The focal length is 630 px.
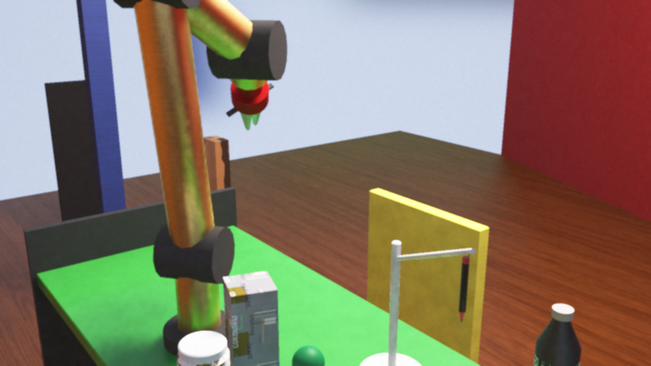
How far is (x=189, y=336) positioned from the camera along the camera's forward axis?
0.919 metres

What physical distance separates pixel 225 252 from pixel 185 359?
10.97 inches

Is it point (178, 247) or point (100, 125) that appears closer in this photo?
point (178, 247)

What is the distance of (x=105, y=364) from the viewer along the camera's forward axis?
111.0 cm

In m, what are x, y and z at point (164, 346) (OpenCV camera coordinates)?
(-0.298, 0.303, 1.157)

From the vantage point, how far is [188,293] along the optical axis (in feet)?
3.657

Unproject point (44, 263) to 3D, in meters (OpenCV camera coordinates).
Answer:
(-0.662, 0.189, 1.474)

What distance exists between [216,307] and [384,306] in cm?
137.1

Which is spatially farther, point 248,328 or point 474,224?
point 474,224

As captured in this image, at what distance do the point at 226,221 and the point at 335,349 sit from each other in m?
0.699

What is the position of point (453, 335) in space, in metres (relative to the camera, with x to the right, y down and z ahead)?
(0.440, 0.527, 2.157)

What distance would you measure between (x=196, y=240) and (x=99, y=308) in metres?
0.371

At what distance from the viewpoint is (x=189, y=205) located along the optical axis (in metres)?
1.053

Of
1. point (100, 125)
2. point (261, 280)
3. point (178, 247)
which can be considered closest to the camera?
point (261, 280)

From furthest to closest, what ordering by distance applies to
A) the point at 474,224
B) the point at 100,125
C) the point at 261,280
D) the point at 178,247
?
the point at 100,125
the point at 474,224
the point at 178,247
the point at 261,280

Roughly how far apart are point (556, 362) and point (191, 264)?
605 millimetres

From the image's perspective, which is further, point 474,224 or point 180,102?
point 474,224

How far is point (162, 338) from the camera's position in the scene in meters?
1.195

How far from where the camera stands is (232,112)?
4.071ft

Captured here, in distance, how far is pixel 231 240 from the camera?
1151 millimetres

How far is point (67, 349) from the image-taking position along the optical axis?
1.559m

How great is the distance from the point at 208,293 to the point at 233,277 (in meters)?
0.154

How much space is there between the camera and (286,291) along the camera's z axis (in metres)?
1.382
